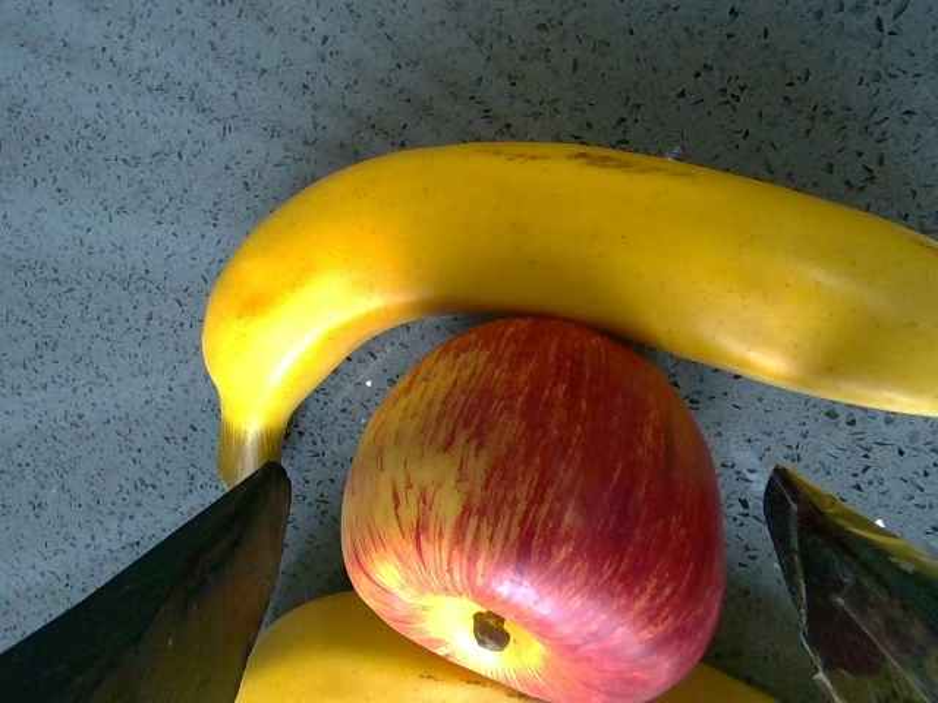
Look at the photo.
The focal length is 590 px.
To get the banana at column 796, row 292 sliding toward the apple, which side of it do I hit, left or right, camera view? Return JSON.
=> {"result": "right"}
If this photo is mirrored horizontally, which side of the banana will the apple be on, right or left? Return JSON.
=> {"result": "right"}
